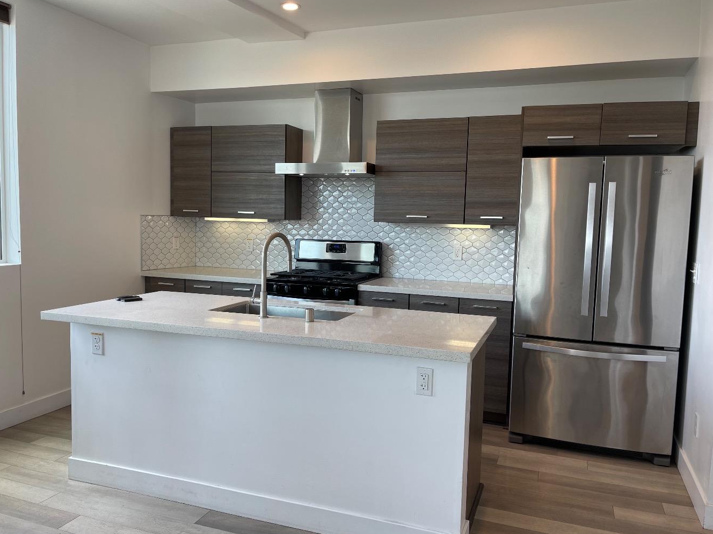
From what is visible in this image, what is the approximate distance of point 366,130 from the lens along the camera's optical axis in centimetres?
491

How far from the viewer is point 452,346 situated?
232 cm

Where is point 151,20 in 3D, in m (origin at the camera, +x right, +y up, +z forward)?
(-1.52, 1.83, 4.23)

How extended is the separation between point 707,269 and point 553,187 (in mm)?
991

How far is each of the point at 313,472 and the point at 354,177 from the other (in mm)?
2884

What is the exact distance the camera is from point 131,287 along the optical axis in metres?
4.88

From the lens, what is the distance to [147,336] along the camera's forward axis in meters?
2.88

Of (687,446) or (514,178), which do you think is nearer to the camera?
(687,446)

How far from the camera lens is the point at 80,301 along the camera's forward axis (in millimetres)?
4351

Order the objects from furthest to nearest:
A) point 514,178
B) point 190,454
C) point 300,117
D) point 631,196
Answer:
point 300,117
point 514,178
point 631,196
point 190,454

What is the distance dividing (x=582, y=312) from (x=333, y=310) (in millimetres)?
1621

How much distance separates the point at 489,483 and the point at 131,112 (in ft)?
12.9

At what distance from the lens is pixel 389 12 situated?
3.96m

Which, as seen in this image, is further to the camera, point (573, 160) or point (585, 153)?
point (585, 153)

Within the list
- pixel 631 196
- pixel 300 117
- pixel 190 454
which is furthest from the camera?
pixel 300 117

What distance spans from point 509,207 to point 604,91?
109 cm

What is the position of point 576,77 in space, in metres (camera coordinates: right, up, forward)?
(1.57, 1.36, 4.14)

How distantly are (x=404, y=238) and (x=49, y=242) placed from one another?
2.70 metres

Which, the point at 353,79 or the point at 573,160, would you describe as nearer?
the point at 573,160

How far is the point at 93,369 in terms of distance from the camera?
3.02 m

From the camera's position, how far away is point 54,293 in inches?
162

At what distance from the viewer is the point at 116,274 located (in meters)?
4.70

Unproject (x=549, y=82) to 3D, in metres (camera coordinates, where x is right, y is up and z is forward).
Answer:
(1.44, 1.38, 4.32)
